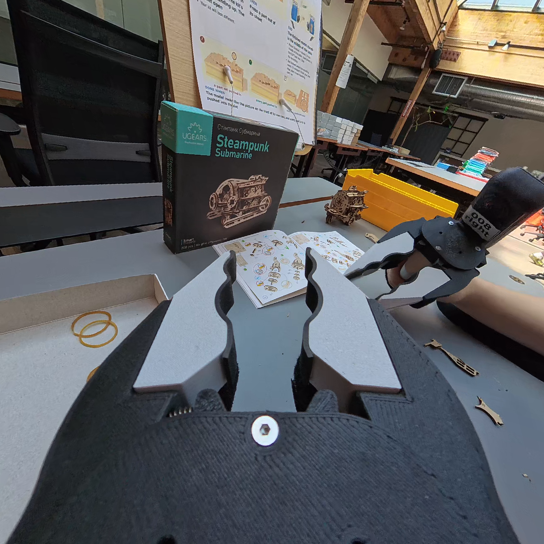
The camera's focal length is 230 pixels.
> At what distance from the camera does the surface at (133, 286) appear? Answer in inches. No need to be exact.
It's about 9 in away.
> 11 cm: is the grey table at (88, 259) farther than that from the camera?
yes
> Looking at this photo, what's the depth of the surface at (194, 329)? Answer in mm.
Around 80 mm.
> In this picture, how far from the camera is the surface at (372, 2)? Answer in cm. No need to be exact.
It's 442 cm away.
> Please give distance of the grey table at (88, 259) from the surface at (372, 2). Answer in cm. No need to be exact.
Best guess: 700 cm.
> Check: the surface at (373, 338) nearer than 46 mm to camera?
no
